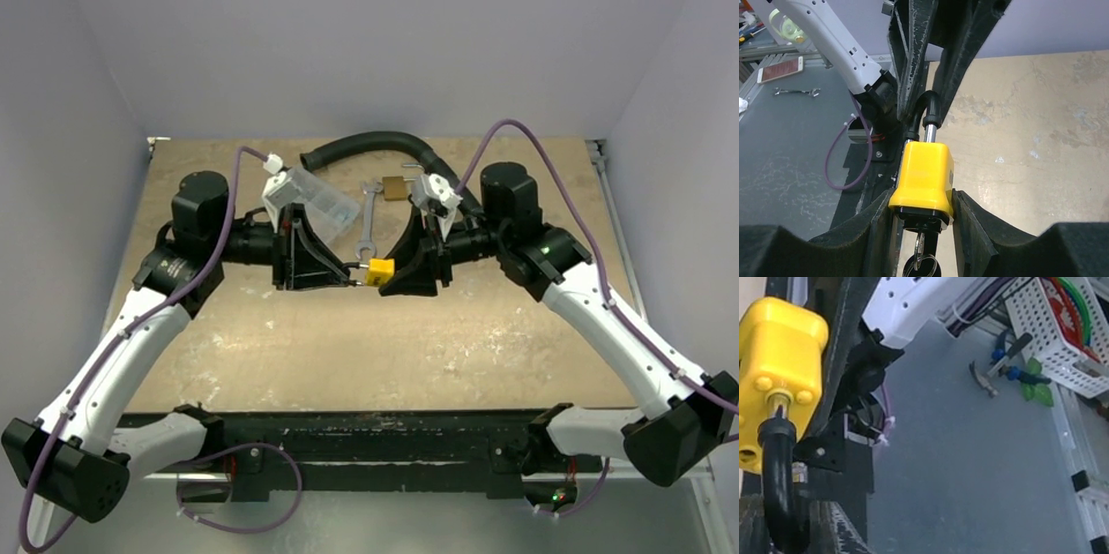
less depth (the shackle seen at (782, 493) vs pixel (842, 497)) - The shackle seen at (782, 493).
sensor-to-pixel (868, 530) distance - 588mm.
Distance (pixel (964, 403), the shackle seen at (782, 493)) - 709mm.
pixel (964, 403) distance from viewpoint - 832mm.
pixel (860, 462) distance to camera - 630mm.
